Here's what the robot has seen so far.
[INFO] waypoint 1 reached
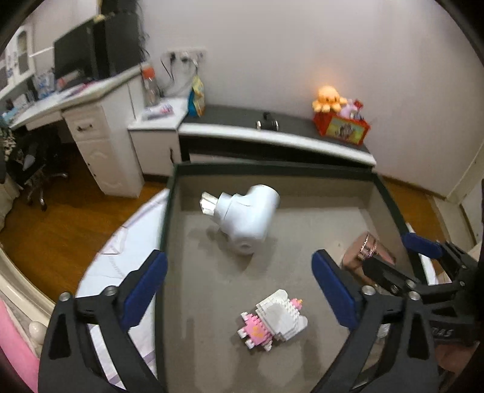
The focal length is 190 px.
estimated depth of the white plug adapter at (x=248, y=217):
158 mm.
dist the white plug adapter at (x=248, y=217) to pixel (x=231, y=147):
821 mm.
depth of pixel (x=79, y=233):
860 mm.
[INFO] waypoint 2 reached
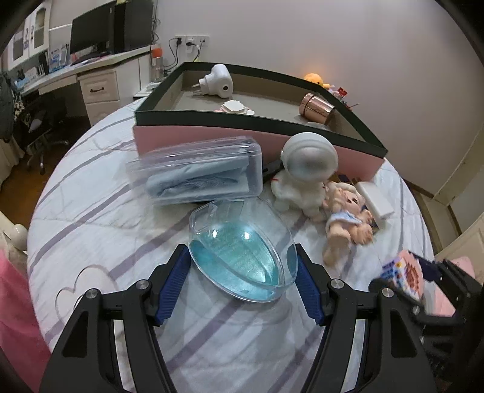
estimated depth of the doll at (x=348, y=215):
129 mm.
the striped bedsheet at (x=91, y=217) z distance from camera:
118 mm.
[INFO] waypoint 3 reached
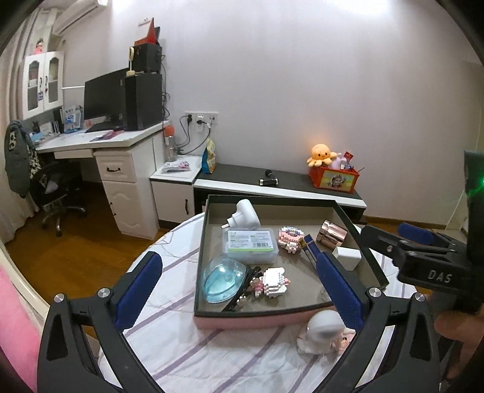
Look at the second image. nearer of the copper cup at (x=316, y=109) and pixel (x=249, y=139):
Pixel (x=249, y=139).
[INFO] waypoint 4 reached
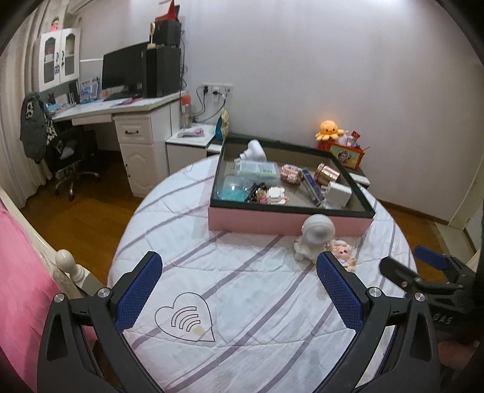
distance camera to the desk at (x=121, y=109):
876 mm.
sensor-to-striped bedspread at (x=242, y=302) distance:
193 mm.
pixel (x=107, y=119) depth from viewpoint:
921 mm.
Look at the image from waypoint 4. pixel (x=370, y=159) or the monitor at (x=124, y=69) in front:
The monitor at (x=124, y=69).
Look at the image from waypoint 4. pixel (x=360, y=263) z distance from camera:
242 mm.
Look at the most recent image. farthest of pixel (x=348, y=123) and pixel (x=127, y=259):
Pixel (x=348, y=123).
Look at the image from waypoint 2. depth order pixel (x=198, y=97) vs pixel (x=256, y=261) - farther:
Pixel (x=198, y=97).
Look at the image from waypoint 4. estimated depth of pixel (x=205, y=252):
242 mm.
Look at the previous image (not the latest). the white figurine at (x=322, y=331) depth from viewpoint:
150 mm.
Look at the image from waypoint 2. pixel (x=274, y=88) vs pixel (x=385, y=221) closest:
Pixel (x=385, y=221).
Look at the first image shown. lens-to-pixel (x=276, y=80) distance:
947 mm.
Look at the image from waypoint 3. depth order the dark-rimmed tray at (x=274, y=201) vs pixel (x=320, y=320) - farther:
The dark-rimmed tray at (x=274, y=201).
